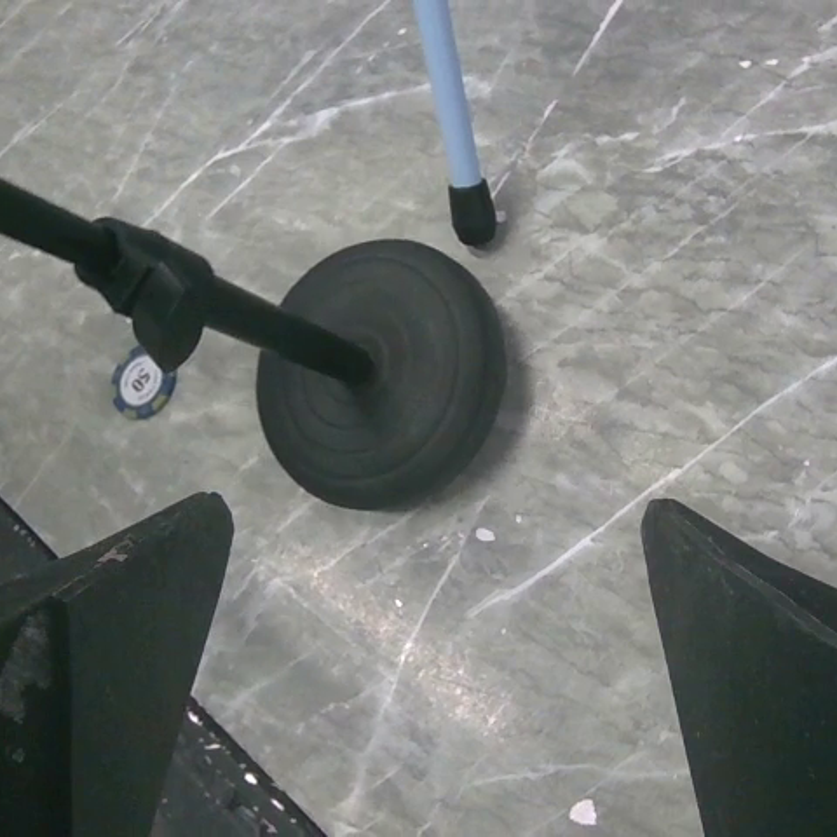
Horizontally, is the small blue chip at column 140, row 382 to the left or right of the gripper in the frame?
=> left
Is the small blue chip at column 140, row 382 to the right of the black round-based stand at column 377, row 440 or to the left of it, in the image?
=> left
